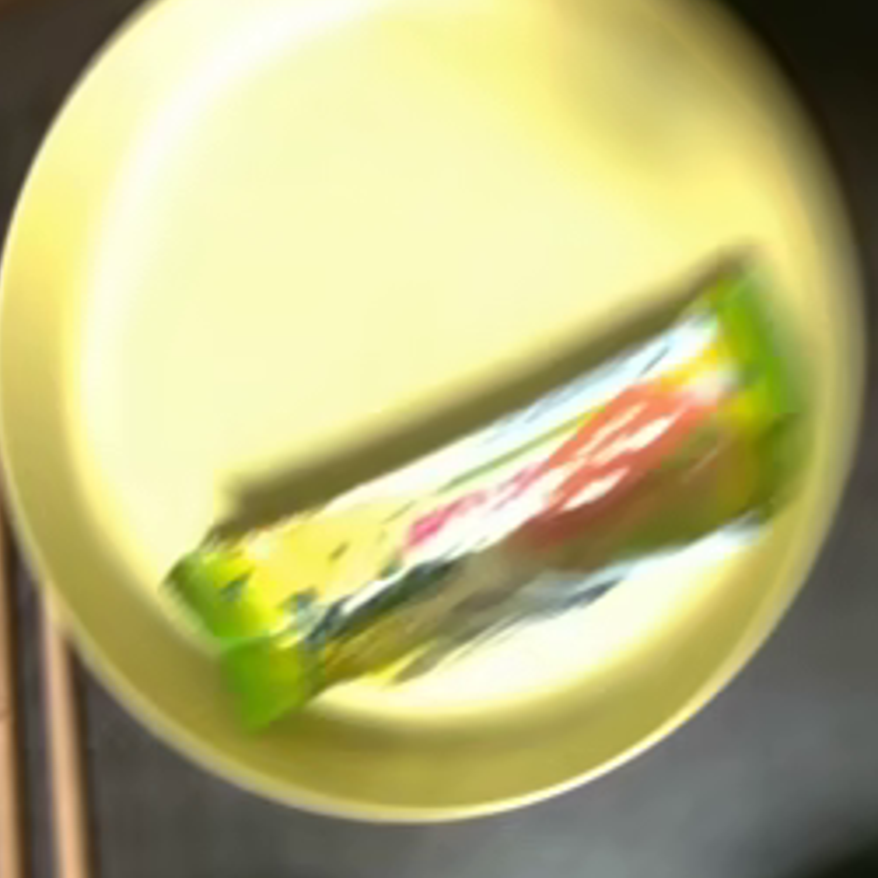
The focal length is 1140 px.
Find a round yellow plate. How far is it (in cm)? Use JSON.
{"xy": [425, 134], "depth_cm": 23.8}
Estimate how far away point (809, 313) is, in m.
0.207
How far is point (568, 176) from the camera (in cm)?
22.8
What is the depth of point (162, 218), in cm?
25.7
